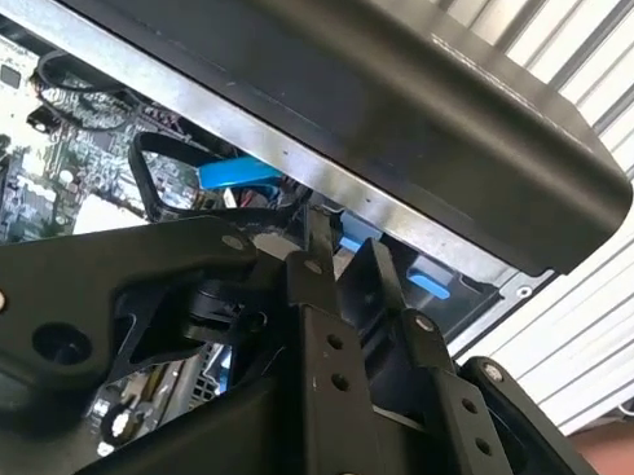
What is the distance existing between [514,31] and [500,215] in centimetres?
16.6

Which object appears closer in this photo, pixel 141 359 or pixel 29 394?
pixel 29 394

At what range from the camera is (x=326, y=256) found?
133 mm

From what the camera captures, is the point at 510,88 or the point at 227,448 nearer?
the point at 227,448

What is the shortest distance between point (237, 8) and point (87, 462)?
105mm

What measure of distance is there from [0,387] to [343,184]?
10.6cm

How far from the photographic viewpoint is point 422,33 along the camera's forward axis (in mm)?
137

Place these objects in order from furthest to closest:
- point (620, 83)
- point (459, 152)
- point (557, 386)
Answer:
point (557, 386)
point (620, 83)
point (459, 152)

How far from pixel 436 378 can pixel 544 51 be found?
241 mm

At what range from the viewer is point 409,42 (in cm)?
13.5

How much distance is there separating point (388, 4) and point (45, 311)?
117mm

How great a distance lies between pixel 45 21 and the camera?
5.25 inches

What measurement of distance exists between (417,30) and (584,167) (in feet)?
0.205

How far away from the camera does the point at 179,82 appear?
140 millimetres

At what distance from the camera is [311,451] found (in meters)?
0.067

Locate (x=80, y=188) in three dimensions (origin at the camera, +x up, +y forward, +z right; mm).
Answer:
(33, 347, -159)

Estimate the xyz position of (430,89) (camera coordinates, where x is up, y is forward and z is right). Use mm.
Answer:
(39, 138, 30)

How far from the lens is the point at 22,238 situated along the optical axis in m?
0.379

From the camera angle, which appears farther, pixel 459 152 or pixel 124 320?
pixel 459 152

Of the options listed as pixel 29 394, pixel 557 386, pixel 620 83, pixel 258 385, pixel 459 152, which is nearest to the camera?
pixel 29 394

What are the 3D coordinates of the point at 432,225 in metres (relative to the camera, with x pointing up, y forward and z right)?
(0.003, 0.157, 0.035)

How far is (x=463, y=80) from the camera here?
0.139 meters

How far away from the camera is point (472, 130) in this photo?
14.2cm
